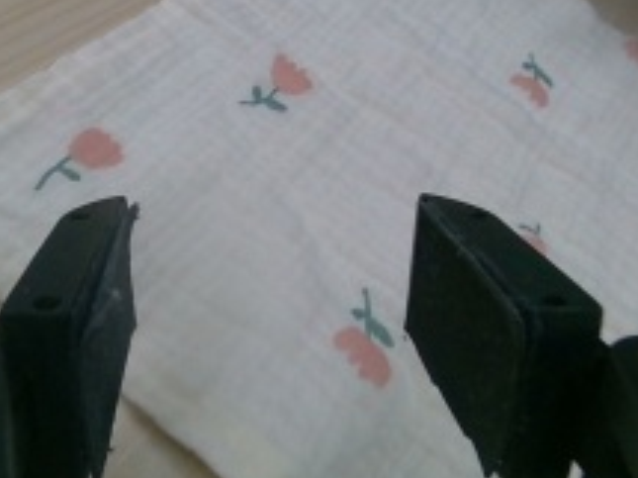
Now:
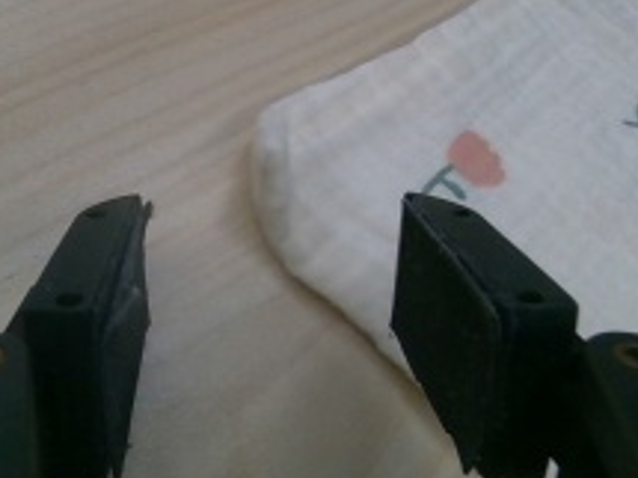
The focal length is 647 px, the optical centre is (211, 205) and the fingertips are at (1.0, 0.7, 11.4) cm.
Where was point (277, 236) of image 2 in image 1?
out of view
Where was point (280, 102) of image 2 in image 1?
out of view
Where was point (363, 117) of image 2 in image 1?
[1, 130]
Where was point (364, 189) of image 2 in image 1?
out of view
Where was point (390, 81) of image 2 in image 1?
[27, 100]
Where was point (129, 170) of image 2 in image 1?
out of view
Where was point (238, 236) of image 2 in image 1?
out of view
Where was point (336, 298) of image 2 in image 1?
out of view
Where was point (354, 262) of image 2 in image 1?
out of view
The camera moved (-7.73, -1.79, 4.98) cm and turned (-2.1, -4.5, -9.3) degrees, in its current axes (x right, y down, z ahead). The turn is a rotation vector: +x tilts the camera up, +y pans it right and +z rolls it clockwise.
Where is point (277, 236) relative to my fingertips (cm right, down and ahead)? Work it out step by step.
Same point in image 1: out of view, so can't triangulate
Depth by eye ~ 12.8 cm
Right of the camera = (x - centre x) * depth / focal length = (277 - 211) * 12.8 / 647 = 1.3 cm
Down from the camera = (y - centre y) * depth / focal length = (236 - 205) * 12.8 / 647 = 0.6 cm
Offset = (right, down, depth) - fingertips = (1.3, 0.6, 12.8) - (1.0, 0.7, 11.4) = (0.3, -0.1, 1.4) cm
Between the fingers? maybe
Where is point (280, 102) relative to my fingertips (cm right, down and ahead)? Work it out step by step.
Same point in image 1: out of view, so can't triangulate
Depth by eye ~ 14.5 cm
Right of the camera = (x - centre x) * depth / focal length = (280 - 211) * 14.5 / 647 = 1.5 cm
Down from the camera = (y - centre y) * depth / focal length = (102 - 205) * 14.5 / 647 = -2.3 cm
Offset = (right, down, depth) - fingertips = (1.5, -2.3, 14.5) - (1.0, 0.7, 11.4) = (0.5, -3.0, 3.1) cm
Between the fingers? no
